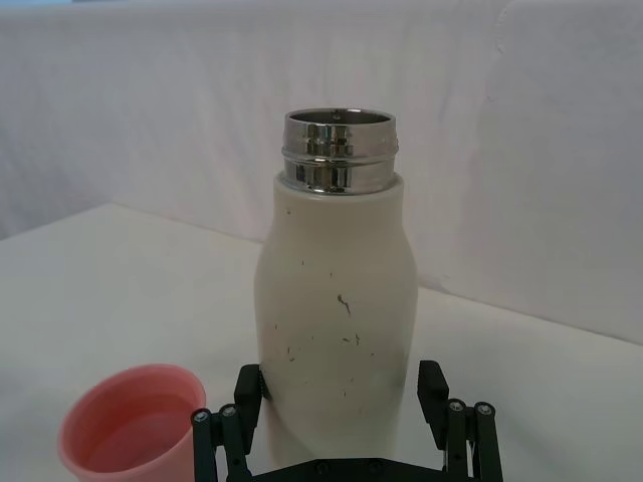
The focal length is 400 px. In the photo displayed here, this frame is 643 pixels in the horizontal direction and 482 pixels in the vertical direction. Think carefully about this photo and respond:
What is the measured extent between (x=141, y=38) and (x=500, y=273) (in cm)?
50.5

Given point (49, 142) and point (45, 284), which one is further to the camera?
point (49, 142)

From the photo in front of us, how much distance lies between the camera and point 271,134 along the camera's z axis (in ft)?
1.505

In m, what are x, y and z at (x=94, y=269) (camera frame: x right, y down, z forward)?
(-0.288, 0.028, 0.491)

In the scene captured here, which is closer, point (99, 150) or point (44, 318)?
point (44, 318)

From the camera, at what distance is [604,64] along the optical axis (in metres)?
0.293

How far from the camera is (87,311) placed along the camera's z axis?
1.356ft

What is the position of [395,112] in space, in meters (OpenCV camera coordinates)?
(0.068, -0.130, 0.381)

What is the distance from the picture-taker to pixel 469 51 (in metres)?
0.331

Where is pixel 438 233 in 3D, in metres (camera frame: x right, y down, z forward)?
(0.119, -0.015, 0.415)

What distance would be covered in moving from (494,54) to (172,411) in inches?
13.99

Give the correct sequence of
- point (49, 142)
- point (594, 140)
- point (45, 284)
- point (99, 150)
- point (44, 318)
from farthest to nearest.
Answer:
1. point (49, 142)
2. point (99, 150)
3. point (45, 284)
4. point (44, 318)
5. point (594, 140)

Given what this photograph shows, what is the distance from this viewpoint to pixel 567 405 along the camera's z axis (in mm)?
303

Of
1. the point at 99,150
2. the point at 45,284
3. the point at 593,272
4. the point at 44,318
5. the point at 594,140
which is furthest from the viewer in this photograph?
the point at 99,150

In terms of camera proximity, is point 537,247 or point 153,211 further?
point 153,211

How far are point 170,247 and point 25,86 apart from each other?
15.53 inches

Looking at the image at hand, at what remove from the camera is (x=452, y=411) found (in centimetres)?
14.5

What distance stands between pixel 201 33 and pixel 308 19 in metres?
0.140

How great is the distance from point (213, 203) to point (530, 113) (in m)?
0.402

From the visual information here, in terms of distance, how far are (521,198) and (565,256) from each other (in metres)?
0.068

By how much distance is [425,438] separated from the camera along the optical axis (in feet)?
0.910

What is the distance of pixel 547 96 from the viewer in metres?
0.318

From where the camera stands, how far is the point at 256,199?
0.514 metres
